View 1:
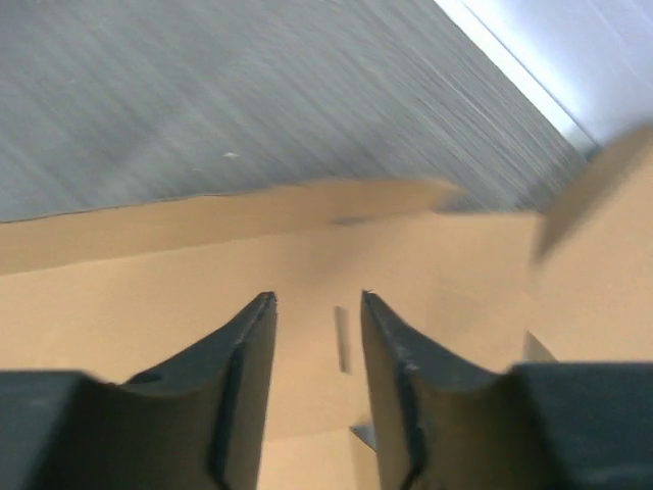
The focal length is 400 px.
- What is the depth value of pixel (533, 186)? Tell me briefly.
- Maybe 33.4 cm.
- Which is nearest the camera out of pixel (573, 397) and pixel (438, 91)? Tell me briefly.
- That's pixel (573, 397).
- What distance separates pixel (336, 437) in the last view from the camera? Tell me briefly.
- Around 32.3 cm.
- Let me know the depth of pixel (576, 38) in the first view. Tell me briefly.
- 29.3 cm or so.
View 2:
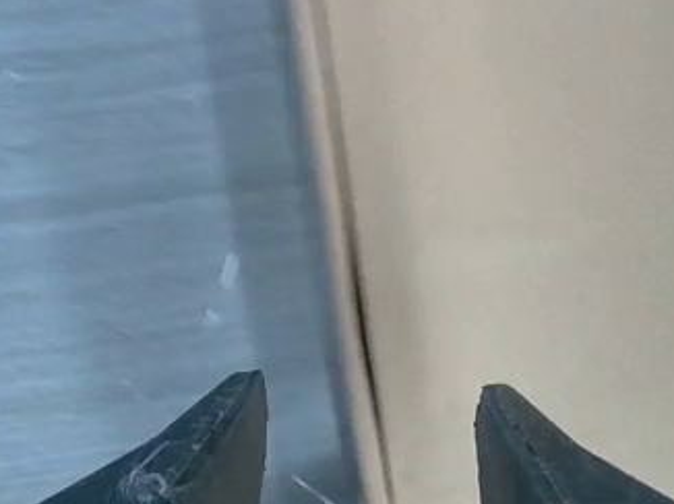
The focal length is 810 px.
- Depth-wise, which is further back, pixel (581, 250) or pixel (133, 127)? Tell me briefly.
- The farther one is pixel (133, 127).
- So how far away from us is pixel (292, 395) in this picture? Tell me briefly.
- 27.8 cm, roughly.
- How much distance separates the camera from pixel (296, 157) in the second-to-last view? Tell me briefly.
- That's 32.0 cm.
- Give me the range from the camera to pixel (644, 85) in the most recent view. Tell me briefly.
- Roughly 21.8 cm.
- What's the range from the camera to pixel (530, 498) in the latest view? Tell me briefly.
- Close to 9.3 cm.
